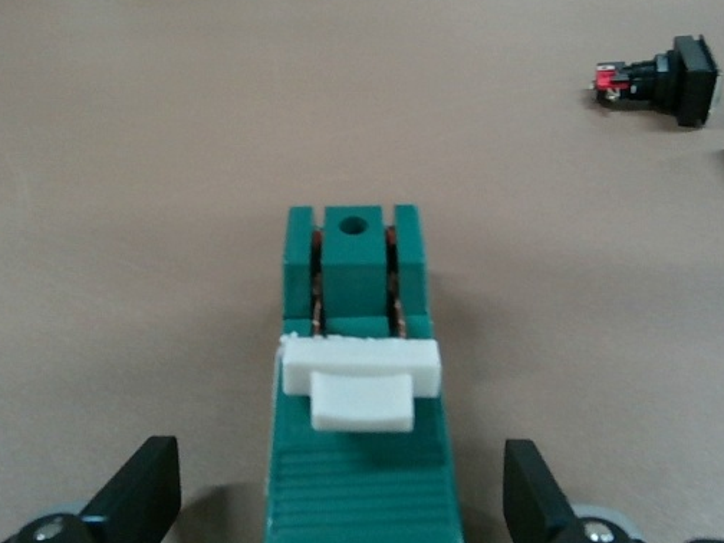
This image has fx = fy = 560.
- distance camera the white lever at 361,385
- about 0.129 metres
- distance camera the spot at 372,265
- about 0.156 metres
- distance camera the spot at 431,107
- about 0.322 metres
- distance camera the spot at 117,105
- about 0.328 metres
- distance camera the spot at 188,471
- about 0.162 metres
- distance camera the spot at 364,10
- about 0.441 metres
